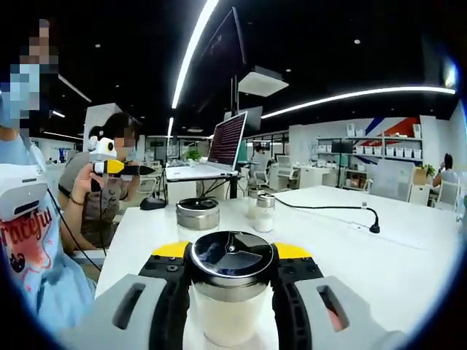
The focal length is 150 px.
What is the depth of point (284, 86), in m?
2.82
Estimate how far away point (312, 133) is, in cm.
463.5
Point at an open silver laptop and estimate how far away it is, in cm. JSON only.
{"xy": [211, 157], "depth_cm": 82.9}
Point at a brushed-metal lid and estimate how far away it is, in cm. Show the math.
Pixel: (198, 214)
Edge pixels: (176, 213), (219, 213)
Apparent size = 219 - 176 = 43 px
Physical size: about 5.0 cm
Depth = focal length * physical size / apparent size = 150 * 5.0 / 43 = 17.4 cm
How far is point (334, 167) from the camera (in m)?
3.74
